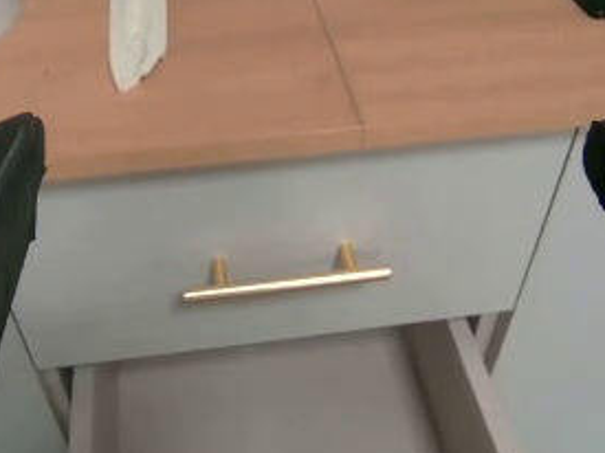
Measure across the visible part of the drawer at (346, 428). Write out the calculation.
Actual span ≈ 29.8 cm
Endpoints: (71, 426), (509, 430)
Apparent span = √((509 - 71)² + (430 - 426)²) = 438 px
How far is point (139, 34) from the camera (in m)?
0.421
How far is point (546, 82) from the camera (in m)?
0.389
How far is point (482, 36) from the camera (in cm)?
42.4
